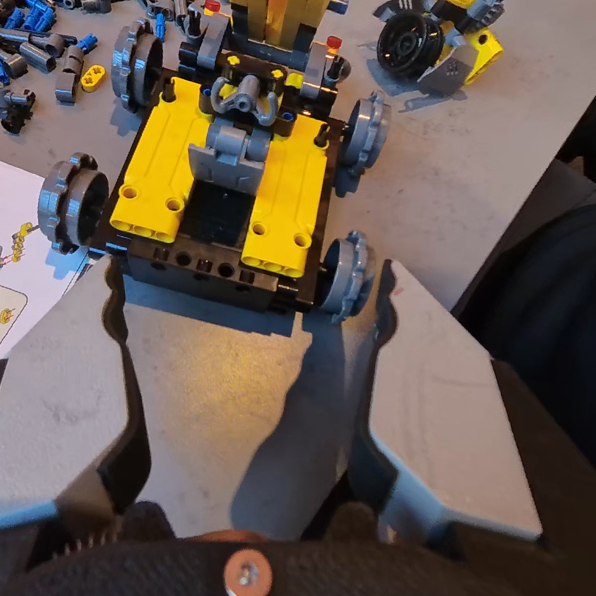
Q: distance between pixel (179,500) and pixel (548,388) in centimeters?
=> 18.9 cm
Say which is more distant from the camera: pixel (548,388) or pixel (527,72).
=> pixel (527,72)
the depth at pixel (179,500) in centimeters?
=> 14.5 cm
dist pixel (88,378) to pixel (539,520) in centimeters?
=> 8.1 cm
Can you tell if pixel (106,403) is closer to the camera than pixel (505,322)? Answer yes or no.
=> yes
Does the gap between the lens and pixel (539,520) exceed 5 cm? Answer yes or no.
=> yes
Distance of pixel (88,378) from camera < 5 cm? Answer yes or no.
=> no
